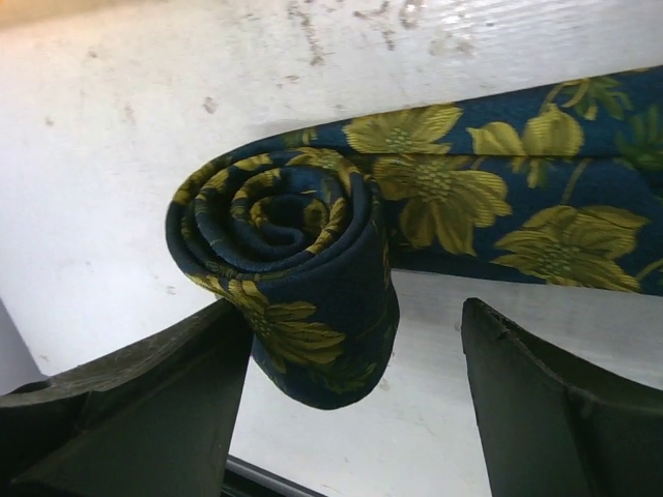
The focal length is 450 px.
Could you tell me how far apart point <484, 117> and point <346, 298> really are?
(1) 0.033 m
(2) 0.067 m
=> (2) 0.067 m
Which is at a greater distance from the camera, point <21, 238> or point <275, 291>?
(1) point <275, 291>
(2) point <21, 238>
=> (2) point <21, 238>
Between point <346, 298> and point <599, 441>, which is at greater depth?
(1) point <599, 441>
(2) point <346, 298>
=> (2) point <346, 298>
Say the depth of point <649, 370>.
(1) 0.272 m
(2) 0.540 m
(3) 0.137 m
(4) 1.073 m
=> (3) 0.137 m
